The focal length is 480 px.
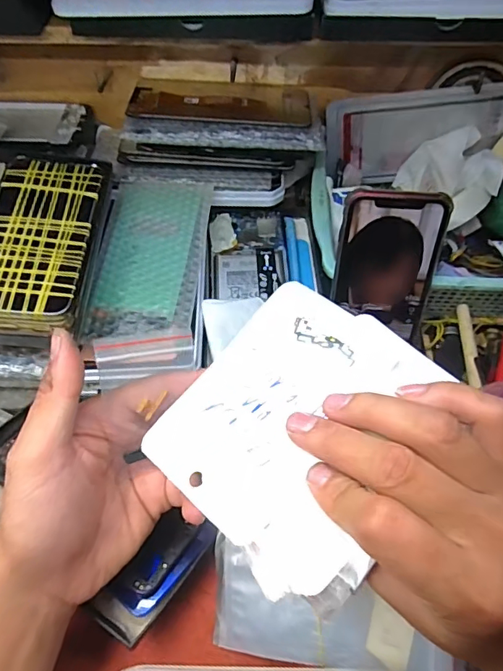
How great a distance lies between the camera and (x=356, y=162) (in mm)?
495

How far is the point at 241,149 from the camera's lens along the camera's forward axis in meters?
0.41

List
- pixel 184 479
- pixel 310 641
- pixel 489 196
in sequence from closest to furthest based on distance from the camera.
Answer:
pixel 184 479
pixel 310 641
pixel 489 196

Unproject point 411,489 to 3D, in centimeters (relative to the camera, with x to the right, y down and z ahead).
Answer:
(6.2, 6.0, 18.8)

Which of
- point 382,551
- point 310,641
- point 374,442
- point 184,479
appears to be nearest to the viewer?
point 382,551

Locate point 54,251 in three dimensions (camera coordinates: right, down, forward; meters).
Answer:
(-0.139, -0.059, 0.342)

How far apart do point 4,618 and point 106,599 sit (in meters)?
0.08

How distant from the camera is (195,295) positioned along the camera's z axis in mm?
374

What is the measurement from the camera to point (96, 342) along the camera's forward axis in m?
0.25

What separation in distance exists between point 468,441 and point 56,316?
0.836ft

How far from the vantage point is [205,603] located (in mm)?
321

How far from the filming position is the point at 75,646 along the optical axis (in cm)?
30.1

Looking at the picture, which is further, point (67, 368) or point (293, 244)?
point (293, 244)

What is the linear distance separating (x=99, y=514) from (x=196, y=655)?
131 millimetres

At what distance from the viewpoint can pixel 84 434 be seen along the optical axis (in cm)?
25.3

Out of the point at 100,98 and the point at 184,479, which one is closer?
the point at 184,479

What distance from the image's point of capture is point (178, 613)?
31.9 cm

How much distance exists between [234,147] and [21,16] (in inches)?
6.88

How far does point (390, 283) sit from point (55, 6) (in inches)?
12.23

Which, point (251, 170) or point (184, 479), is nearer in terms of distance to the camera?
point (184, 479)

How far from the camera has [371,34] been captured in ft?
1.15

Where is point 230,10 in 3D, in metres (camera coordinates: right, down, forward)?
(-0.015, -0.225, 0.334)

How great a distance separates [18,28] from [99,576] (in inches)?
14.71
